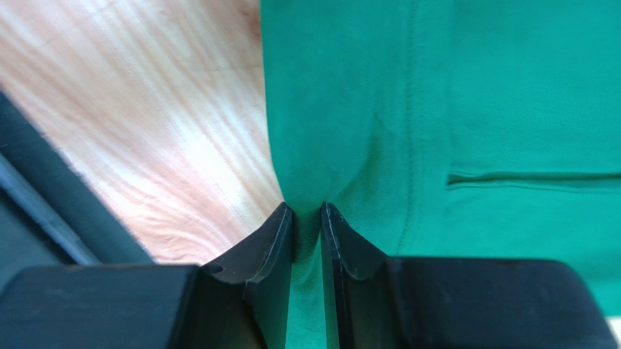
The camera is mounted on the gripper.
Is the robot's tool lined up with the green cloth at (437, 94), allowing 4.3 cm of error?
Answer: Nope.
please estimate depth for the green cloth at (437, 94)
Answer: Roughly 16 cm.
